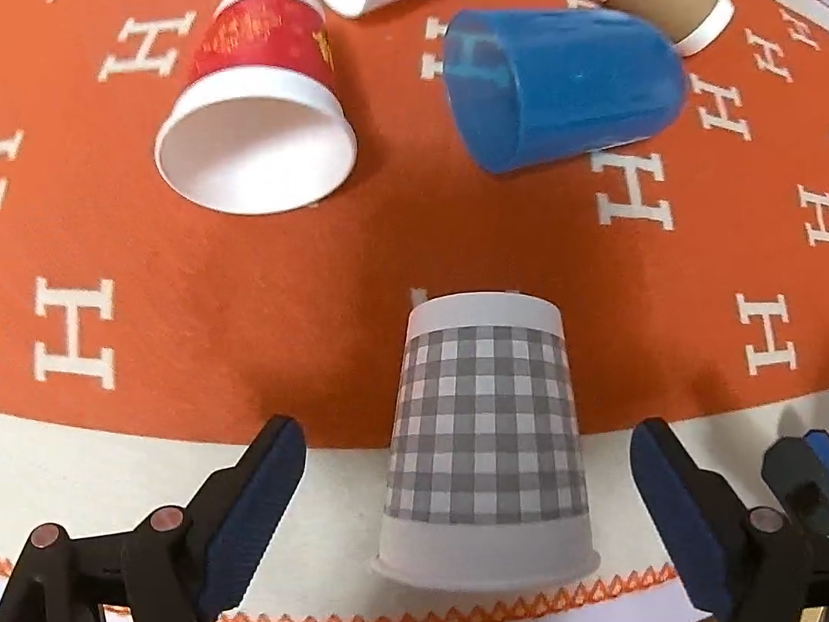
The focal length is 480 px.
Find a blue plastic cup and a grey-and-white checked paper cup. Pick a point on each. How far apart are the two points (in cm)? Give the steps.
Blue plastic cup: pixel (540, 88), depth ≈ 16.5 cm
Grey-and-white checked paper cup: pixel (488, 509), depth ≈ 11.7 cm
Difference across the image ≈ 13.4 cm
Depth difference = 16.5 − 11.7 = 4.8 cm
Distance = √(difference across the image² + depth difference²) = √(13.4² + 4.8²) = 14.2 cm
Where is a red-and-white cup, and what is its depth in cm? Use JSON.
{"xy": [255, 137], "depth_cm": 15.6}
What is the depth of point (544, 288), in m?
0.208
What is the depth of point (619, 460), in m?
0.197
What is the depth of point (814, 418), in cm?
23.6
